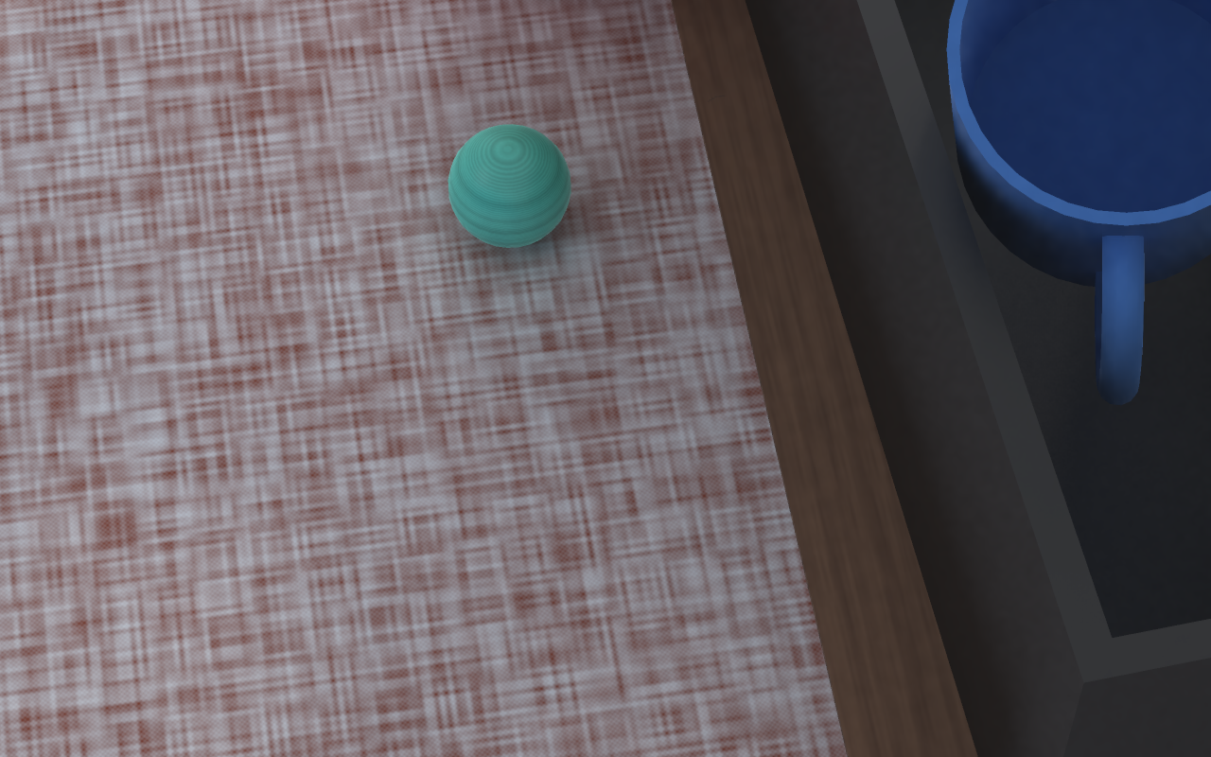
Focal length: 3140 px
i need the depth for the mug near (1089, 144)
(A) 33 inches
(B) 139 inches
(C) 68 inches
A

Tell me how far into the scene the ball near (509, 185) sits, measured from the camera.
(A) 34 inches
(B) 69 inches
A

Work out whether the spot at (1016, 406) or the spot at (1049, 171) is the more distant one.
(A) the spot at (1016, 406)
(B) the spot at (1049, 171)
B

